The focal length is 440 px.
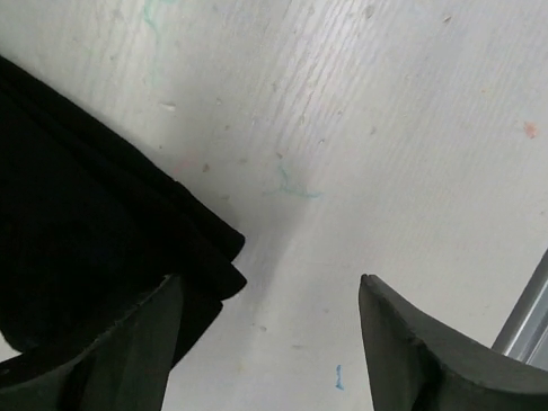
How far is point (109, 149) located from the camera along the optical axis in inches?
6.96

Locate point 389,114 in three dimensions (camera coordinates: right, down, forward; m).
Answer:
(0.052, -0.041, 0.196)

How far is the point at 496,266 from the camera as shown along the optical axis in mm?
231

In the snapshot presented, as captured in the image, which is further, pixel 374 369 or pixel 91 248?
pixel 91 248

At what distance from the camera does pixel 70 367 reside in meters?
0.075

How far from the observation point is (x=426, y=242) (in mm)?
219

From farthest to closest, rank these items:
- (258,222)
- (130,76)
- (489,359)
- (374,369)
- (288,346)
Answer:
(288,346), (258,222), (130,76), (374,369), (489,359)

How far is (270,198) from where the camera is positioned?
0.198 m

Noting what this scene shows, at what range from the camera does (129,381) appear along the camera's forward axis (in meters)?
0.099

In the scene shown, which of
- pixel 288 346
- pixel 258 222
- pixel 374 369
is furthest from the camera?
pixel 288 346

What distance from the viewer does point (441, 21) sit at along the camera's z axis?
18.9 centimetres

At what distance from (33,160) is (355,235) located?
0.140 m

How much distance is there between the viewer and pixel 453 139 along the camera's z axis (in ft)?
0.674

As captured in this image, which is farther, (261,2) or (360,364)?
(360,364)

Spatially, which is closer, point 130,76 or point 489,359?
point 489,359

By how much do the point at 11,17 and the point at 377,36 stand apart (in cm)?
14.1

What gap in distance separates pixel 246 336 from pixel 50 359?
0.144 metres

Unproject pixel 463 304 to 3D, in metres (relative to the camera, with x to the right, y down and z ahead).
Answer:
(0.104, 0.054, 0.234)

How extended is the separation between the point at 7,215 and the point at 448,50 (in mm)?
195

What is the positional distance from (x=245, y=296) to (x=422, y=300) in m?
0.094

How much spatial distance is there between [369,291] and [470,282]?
128mm

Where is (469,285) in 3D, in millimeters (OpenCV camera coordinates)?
(106, 43, 231)

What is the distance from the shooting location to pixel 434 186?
0.691 ft
